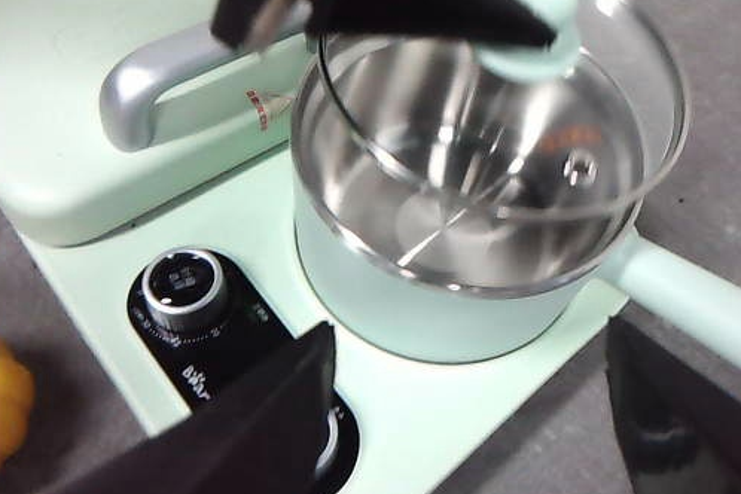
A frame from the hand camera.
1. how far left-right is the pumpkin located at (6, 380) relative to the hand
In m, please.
left 0.202 m
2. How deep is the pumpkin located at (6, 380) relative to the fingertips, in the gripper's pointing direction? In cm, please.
13.7 cm
